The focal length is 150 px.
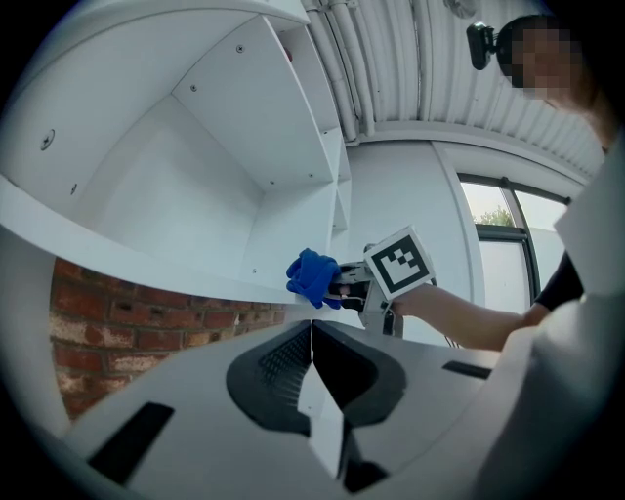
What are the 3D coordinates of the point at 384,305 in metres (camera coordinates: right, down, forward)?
(0.089, 0.070, 0.165)

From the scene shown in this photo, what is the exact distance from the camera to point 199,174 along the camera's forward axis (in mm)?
262

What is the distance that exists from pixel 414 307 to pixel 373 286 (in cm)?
8.9

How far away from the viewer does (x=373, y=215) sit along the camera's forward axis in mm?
1017

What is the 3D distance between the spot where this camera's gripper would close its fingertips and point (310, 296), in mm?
95

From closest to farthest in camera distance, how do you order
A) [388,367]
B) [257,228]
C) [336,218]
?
[388,367] → [257,228] → [336,218]

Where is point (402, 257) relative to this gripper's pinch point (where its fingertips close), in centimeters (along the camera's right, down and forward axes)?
(9.3, -4.4, 4.0)

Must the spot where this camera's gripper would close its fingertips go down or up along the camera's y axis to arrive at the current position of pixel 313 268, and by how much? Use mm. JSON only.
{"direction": "up", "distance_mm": 25}

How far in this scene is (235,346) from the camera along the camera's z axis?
6.4 centimetres

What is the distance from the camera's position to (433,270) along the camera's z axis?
13.6cm

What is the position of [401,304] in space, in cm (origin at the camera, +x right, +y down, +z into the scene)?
(13.3, 8.3, 19.2)

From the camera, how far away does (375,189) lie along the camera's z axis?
1.08 metres

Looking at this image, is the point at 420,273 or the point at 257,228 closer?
the point at 420,273

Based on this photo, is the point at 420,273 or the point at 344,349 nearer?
the point at 344,349

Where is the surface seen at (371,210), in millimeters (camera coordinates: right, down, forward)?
(441, -286, 1033)

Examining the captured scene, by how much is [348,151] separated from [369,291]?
1.57 metres

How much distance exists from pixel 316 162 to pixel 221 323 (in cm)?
53.5

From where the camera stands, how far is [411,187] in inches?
38.89

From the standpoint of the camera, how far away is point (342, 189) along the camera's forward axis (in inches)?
28.87

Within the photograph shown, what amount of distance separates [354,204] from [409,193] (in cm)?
44.8

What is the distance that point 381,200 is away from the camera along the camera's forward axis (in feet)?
3.39

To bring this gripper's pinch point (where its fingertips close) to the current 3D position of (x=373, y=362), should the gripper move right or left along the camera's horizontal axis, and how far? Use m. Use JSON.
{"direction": "right", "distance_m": 0.019}

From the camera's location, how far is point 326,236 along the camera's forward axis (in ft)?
1.11

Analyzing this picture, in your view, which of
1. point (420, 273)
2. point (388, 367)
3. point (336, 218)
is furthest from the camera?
point (336, 218)

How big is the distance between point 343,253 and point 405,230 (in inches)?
18.48

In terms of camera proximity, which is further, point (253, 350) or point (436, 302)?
point (436, 302)

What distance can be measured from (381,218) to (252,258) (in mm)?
929
